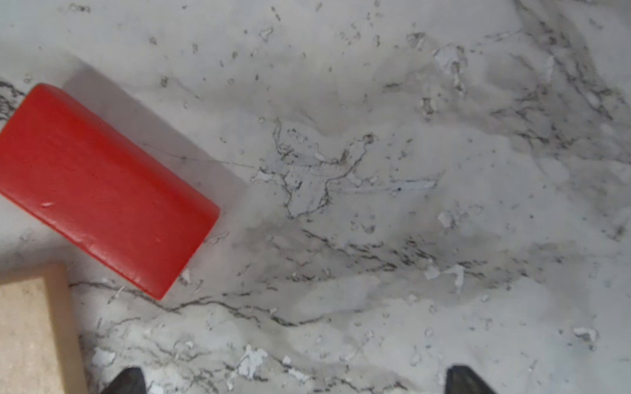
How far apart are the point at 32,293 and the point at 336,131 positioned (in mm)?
101

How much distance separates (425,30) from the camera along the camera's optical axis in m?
0.137

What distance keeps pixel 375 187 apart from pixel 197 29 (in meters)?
0.077

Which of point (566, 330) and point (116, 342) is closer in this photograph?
point (116, 342)

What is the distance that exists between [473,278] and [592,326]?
56 millimetres

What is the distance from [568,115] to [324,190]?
0.317ft

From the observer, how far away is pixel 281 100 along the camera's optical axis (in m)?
0.129

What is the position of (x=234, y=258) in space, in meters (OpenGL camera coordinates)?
(-0.027, -0.019, -0.132)

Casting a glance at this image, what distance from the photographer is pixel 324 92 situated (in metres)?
0.131

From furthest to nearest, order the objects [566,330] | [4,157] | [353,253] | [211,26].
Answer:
[566,330], [353,253], [211,26], [4,157]

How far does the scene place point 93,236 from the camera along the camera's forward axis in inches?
4.18

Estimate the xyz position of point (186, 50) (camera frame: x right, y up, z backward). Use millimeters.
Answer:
(-41, 43, -119)

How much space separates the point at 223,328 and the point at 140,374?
41 millimetres

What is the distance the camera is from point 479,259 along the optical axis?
0.153 m

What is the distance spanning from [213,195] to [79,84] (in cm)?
5.2

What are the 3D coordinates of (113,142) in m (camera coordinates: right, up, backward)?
(-0.057, 0.015, -0.106)

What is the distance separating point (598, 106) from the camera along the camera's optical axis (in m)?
0.157

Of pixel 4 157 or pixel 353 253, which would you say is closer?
pixel 4 157

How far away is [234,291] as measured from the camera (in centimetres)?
13.4

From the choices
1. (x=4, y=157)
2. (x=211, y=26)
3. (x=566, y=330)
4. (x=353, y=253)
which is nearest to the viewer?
(x=4, y=157)

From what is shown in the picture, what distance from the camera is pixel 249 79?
125 millimetres

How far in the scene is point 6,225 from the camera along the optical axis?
0.374ft

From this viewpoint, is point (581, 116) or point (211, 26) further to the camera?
point (581, 116)
